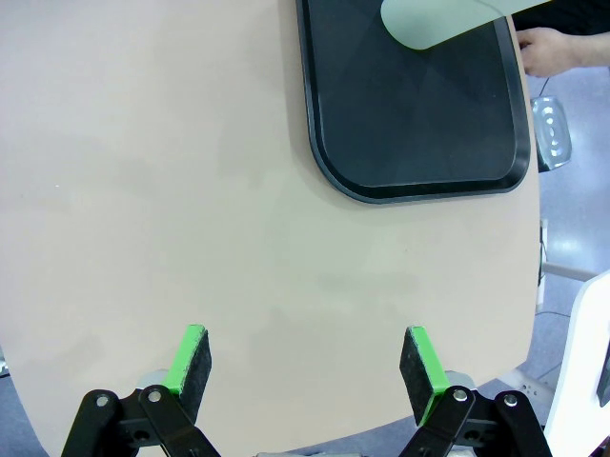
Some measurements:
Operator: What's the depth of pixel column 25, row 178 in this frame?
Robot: Approximately 0.219m.
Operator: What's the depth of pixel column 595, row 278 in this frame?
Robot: Approximately 0.460m.
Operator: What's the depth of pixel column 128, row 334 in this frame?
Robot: Approximately 0.257m.
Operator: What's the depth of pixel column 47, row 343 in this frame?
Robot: Approximately 0.236m.
